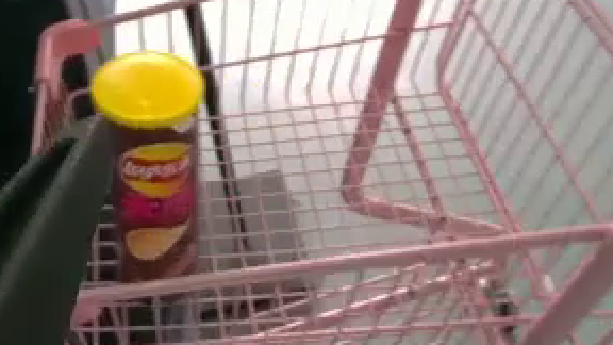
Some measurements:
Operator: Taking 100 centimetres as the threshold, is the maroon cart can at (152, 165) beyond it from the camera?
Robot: no
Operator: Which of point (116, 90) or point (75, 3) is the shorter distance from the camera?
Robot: point (116, 90)
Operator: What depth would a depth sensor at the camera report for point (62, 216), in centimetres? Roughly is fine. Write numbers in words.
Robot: ten centimetres
